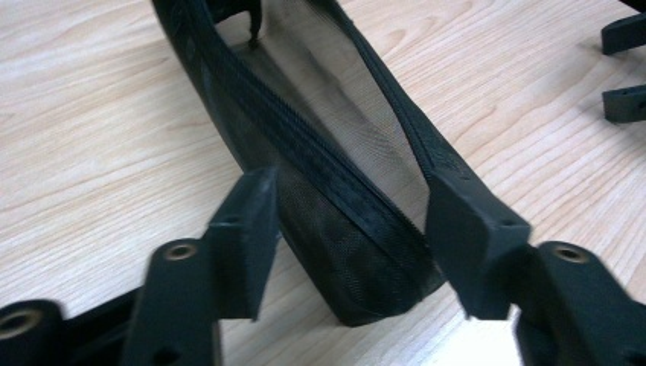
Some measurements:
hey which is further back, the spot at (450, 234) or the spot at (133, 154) spot at (133, 154)
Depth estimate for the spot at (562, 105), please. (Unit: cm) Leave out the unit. 23.5
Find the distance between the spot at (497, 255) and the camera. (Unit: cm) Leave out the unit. 7.3
